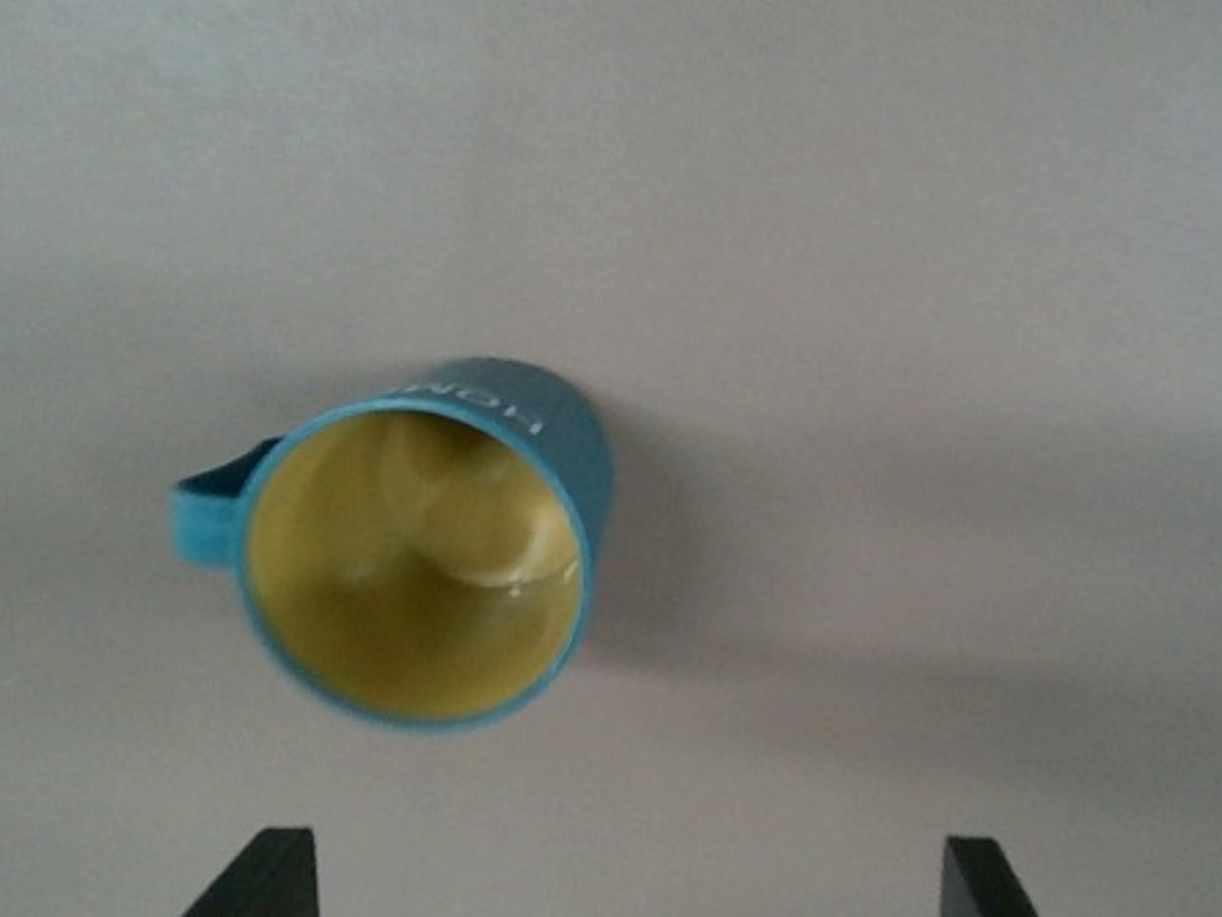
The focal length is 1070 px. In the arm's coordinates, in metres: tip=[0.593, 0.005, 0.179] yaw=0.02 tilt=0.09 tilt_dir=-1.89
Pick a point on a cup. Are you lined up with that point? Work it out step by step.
Cup: at (411, 541)
Spot straight below the gripper: (686, 543)
Gap right in the image ≈ -0.087 m
Gap up in the image ≈ 0.003 m
Image right, in the arm's axes = (cos(yaw), sin(yaw)) = (cos(0.02), sin(0.02)) = (1.000, 0.020)
Image up, in the arm's axes = (-sin(yaw), cos(yaw)) = (-0.020, 1.000)
Move = gap right × image right + gap up × image up = -0.087 × (1.000, 0.020) + 0.003 × (-0.020, 1.000) = (-0.087, 0.001) m
Goal = tip + move = (0.593, 0.005) + (-0.087, 0.001) = (0.506, 0.006) m
Length of the move = √((-0.087)² + 0.001²) = 0.087 m
Lined up (within 0.02 m)? 0.087 ≥ 0.02, so no
